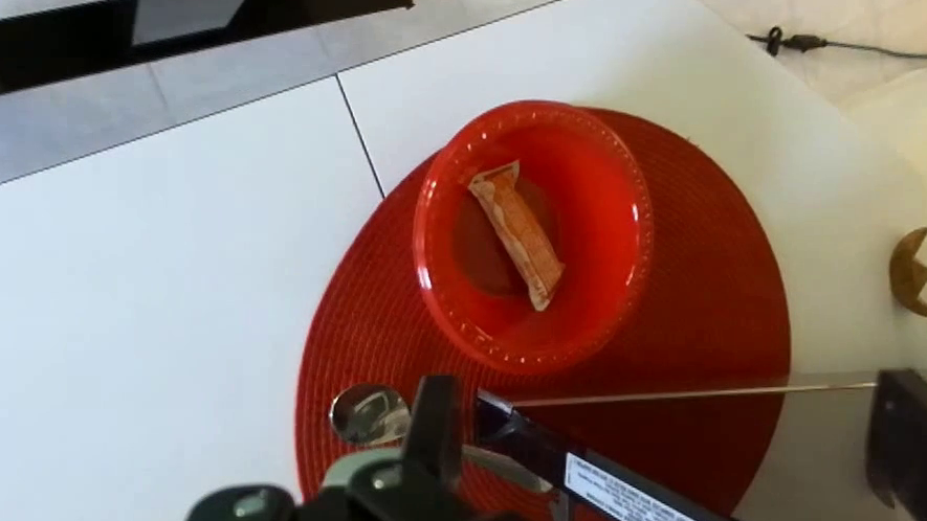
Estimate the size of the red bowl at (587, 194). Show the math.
Physical size ≈ 14.9 cm
Opposite edges: (525, 374), (541, 101)
Size in pixels = sqrt((541 - 525)^2 + (374 - 101)^2) = 273 px
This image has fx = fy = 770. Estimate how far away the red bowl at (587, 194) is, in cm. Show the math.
Depth = focal length * physical size / size in pixels = 770 * 14.9 / 273 = 42.0 cm
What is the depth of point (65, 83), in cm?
90.8
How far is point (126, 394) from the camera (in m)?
0.375
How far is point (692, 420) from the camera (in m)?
0.549
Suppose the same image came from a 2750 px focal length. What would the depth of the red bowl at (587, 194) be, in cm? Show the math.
Depth = focal length * physical size / size in pixels = 2750 * 14.9 / 273 = 150.1 cm
